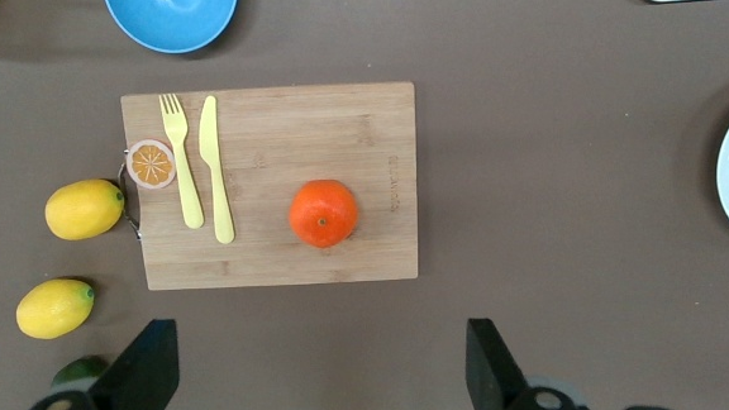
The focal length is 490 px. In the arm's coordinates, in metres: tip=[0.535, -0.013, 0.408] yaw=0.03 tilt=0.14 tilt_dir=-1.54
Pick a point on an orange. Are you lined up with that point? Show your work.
Orange: pixel (323, 214)
Where the gripper would land: (344, 117)
Error right in the image ≈ -0.025 m
Error up in the image ≈ -0.092 m
Image right, in the arm's axes = (cos(yaw), sin(yaw)) = (cos(0.03), sin(0.03)) = (1.000, 0.030)
Image up, in the arm's axes = (-sin(yaw), cos(yaw)) = (-0.030, 1.000)
Move = error right × image right + error up × image up = -0.025 × (1.000, 0.030) + (-0.092) × (-0.030, 1.000) = (-0.022, -0.093) m
Goal = tip + move = (0.535, -0.013) + (-0.022, -0.093) = (0.513, -0.106) m
Length of the move = √((-0.022)² + (-0.093)²) = 0.096 m
Lined up (within 0.02 m)? 0.096 ≥ 0.02, so no
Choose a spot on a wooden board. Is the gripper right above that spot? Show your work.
Wooden board: pixel (290, 136)
Where the gripper would land: (344, 117)
Error right in the image ≈ -0.063 m
Error up in the image ≈ -0.019 m
Image right, in the arm's axes = (cos(yaw), sin(yaw)) = (cos(0.03), sin(0.03)) = (1.000, 0.030)
Image up, in the arm's axes = (-sin(yaw), cos(yaw)) = (-0.030, 1.000)
Move = error right × image right + error up × image up = -0.063 × (1.000, 0.030) + (-0.019) × (-0.030, 1.000) = (-0.062, -0.021) m
Goal = tip + move = (0.535, -0.013) + (-0.062, -0.021) = (0.473, -0.034) m
Length of the move = √((-0.062)² + (-0.021)²) = 0.065 m
Lined up (within 0.02 m)? 0.065 ≥ 0.02, so no
